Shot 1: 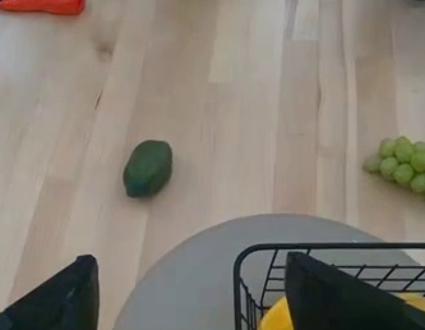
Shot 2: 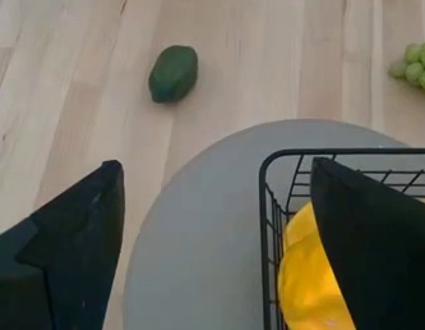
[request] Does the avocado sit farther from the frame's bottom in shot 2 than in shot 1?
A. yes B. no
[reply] A
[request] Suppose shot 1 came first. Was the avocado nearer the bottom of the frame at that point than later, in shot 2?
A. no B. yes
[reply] B
